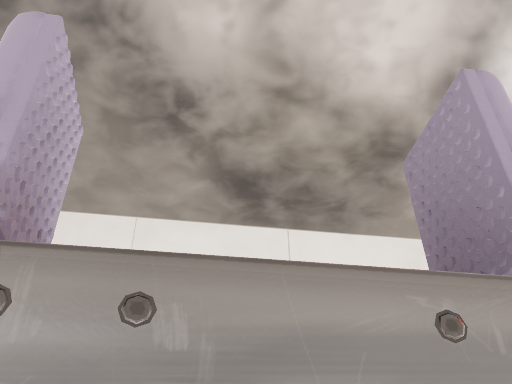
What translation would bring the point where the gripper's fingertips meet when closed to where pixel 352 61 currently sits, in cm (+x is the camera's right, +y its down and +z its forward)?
(7.9, -8.4, 27.2)

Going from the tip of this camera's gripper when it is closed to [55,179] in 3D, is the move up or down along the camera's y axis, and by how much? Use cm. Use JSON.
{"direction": "down", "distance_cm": 2.1}

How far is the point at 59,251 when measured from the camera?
2.58 inches

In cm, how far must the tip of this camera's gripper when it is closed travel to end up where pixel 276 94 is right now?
30.6

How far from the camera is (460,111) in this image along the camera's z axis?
0.391 ft

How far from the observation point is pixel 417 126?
0.462 metres

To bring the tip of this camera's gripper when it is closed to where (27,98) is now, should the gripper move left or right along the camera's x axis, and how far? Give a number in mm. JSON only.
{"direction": "left", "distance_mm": 44}

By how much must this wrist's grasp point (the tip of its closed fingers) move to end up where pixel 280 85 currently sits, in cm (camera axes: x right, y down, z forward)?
(2.0, -6.8, 29.1)

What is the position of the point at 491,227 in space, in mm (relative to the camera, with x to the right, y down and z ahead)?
(50, 8, 103)

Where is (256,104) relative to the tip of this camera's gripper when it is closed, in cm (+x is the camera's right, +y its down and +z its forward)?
(-0.1, -5.5, 30.8)

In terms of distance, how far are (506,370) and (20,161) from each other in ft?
0.283

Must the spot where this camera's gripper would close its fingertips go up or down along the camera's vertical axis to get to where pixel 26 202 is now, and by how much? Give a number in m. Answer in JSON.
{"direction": "down", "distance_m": 0.026}

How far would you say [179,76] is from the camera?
0.411 m

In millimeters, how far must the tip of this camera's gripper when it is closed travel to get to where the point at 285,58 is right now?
283

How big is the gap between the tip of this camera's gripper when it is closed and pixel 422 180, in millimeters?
51

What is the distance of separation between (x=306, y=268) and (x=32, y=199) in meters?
0.059

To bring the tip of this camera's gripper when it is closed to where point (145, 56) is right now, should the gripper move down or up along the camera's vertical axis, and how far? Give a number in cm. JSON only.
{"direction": "up", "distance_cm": 8.6}

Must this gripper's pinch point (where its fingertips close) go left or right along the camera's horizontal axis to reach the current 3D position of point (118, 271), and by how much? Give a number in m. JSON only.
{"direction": "left", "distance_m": 0.020}

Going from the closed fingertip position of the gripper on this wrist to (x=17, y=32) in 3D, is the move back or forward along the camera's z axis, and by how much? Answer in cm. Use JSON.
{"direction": "back", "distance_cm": 2.8}
